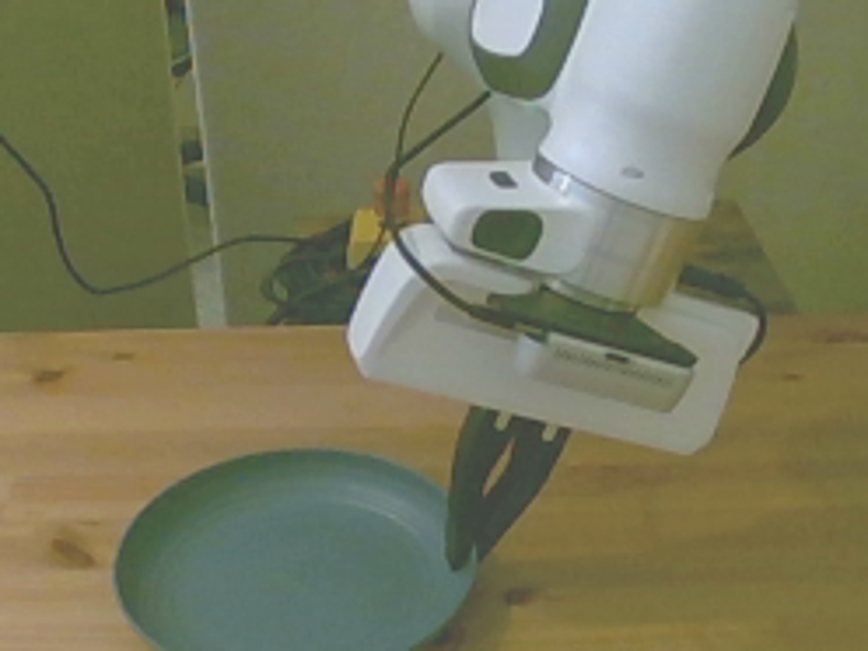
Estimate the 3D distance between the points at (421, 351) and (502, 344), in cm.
4.0
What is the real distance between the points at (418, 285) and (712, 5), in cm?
17.6
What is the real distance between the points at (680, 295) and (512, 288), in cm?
10.1
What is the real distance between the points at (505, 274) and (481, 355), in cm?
4.7
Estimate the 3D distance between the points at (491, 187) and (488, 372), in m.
0.091
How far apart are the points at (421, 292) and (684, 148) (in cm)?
13.4
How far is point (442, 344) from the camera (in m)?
0.658
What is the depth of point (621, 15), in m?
0.601
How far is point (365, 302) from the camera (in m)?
0.661
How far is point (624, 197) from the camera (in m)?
0.613
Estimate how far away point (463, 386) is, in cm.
67.1
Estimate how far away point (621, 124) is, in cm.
60.7
